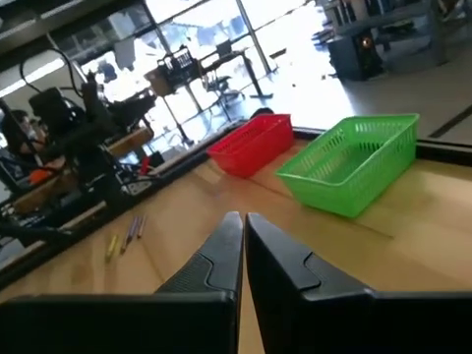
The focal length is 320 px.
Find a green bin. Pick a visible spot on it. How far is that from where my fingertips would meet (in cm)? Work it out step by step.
Where the fingertips would meet: at (249, 230), depth ≈ 10.9 cm
Green bin: at (363, 141), depth ≈ 45.0 cm
Forward = object depth - fingertip depth = 45.0 - 10.9 = 34.1 cm
Right of the fingertips ≈ 19.3 cm
Down from the fingertips ≈ -6.7 cm
Distance = √(forward² + right² + down²) = √(34.1² + 19.3² + (-6.7)²) = 39.8 cm
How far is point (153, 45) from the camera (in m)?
4.189
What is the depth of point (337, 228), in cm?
35.6
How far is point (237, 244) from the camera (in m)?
0.080
